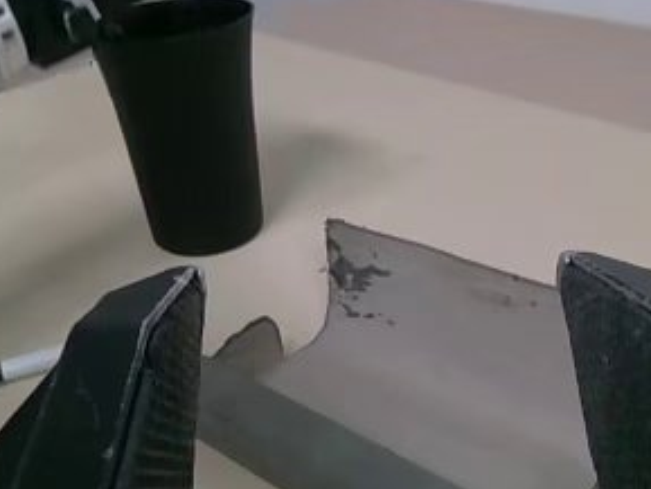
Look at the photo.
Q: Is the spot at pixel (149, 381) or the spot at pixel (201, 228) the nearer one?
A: the spot at pixel (149, 381)
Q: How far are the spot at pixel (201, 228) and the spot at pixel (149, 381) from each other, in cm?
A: about 38.1 centimeters
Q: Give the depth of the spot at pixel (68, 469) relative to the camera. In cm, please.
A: about 6.4 centimeters
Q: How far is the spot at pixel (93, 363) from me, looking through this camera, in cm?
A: about 7.3 centimeters
